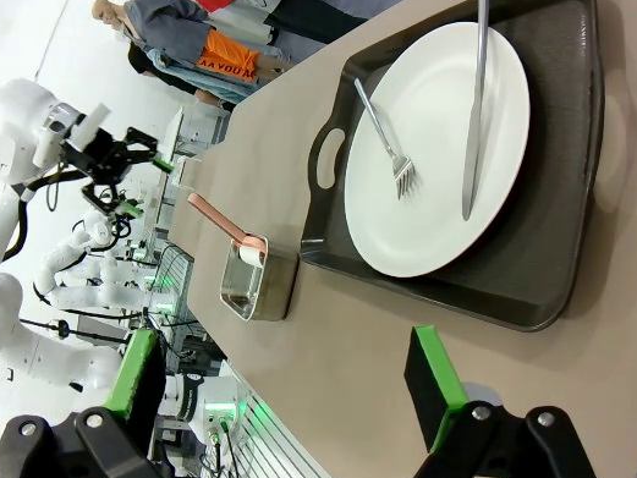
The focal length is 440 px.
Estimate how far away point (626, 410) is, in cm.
19.8
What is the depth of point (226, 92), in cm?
332.8
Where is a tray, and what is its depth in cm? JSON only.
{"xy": [515, 279], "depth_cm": 30.4}
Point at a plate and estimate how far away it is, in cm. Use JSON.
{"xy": [411, 236], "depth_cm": 41.1}
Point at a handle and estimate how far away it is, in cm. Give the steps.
Pixel: (193, 199)
Endpoints: (189, 195), (244, 240)
Size in pixels = √((244 - 189)² + (240 - 195)²) = 71 px
True size ≈ 11.0 cm
Distance = focal length × true size / size in pixels = 440 × 11.0 / 71 = 68.2 cm
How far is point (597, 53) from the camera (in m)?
0.25
